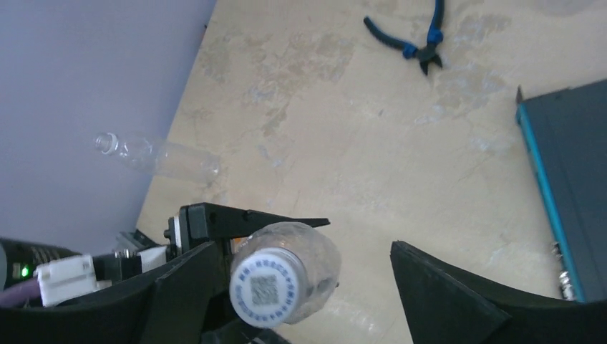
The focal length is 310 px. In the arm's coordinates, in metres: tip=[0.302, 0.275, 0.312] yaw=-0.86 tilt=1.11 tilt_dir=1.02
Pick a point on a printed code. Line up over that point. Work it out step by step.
Printed code: pixel (264, 288)
Going straight down, the gripper lands at: (304, 252)
Error right in the image ≈ -0.004 m
Error up in the image ≈ -0.015 m
Image right, in the arm's axes = (cos(yaw), sin(yaw)) = (cos(-0.86), sin(-0.86)) = (0.652, -0.758)
Image up, in the arm's axes = (-sin(yaw), cos(yaw)) = (0.758, 0.652)
Move = error right * image right + error up * image up = -0.004 * (0.652, -0.758) + (-0.015) * (0.758, 0.652) = (-0.014, -0.007) m
Goal = tip + move = (0.302, 0.275) + (-0.014, -0.007) = (0.288, 0.268) m
Length of the move = sqrt((-0.014)^2 + (-0.007)^2) = 0.016 m
Lined up before the move (within 0.02 m)? 0.016 < 0.02, so yes
